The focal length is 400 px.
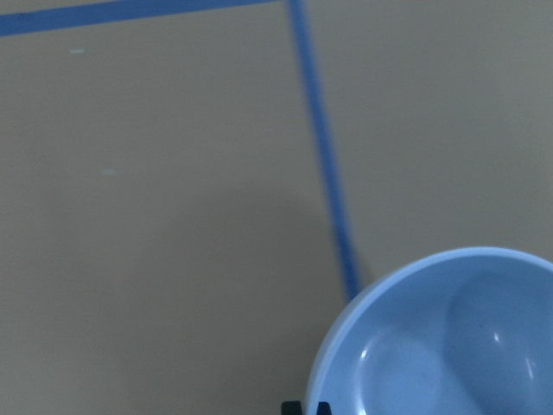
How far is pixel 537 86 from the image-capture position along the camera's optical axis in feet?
0.88

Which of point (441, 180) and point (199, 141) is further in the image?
point (441, 180)

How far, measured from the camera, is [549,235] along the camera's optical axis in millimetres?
272

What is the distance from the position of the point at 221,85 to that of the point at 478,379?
19.6 cm

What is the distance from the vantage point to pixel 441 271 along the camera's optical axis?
182 millimetres

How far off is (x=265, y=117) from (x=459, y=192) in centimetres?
13.2

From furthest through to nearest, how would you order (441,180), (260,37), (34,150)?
(441,180), (260,37), (34,150)

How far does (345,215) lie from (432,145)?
0.239ft

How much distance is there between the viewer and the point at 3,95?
18.7cm

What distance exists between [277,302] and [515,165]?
7.14 inches

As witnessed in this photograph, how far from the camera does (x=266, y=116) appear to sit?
0.723 feet

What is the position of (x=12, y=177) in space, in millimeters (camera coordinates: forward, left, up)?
(188, 124, 15)

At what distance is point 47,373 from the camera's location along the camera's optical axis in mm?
192

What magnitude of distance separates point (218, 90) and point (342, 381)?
0.16 metres

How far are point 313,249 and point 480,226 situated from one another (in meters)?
0.12

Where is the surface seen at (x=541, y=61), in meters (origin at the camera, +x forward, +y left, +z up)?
(0.270, -0.179, 0.100)

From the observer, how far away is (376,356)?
0.19m

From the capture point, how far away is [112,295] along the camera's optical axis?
0.655 ft

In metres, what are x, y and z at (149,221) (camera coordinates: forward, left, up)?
(0.204, 0.065, -0.006)

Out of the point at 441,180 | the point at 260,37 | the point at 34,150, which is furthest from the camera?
the point at 441,180

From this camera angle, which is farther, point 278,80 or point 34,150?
point 278,80

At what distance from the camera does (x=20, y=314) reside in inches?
7.44

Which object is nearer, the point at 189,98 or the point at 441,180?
the point at 189,98
